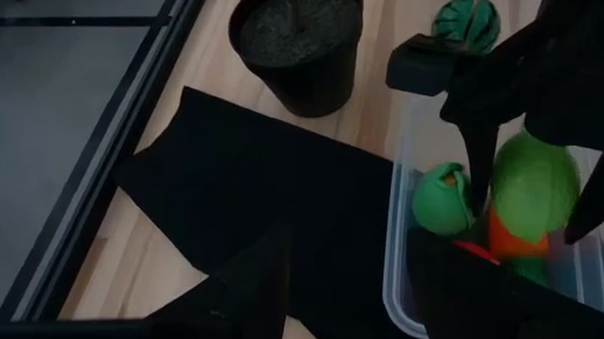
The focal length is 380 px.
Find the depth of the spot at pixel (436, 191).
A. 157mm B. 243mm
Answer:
B.
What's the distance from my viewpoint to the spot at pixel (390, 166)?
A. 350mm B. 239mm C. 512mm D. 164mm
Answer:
A.
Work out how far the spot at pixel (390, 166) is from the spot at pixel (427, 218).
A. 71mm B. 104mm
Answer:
B.
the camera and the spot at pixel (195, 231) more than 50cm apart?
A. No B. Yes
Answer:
A.
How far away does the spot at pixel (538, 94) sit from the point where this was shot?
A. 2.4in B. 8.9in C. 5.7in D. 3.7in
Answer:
C.
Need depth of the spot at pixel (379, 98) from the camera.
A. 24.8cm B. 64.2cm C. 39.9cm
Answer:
C.
